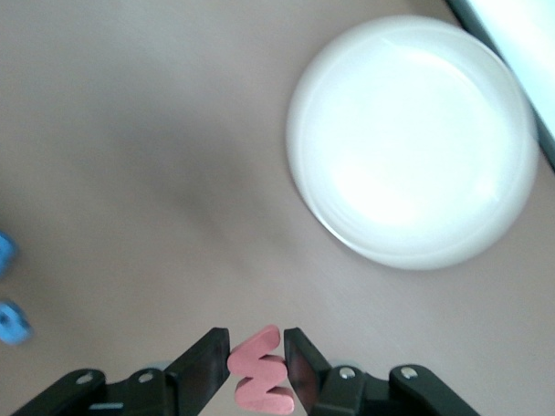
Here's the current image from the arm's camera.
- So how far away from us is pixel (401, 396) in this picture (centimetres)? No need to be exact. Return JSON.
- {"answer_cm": 10}
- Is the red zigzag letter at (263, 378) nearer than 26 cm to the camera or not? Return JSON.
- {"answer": true}
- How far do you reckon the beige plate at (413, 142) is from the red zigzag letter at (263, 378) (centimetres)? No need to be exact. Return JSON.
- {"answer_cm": 24}
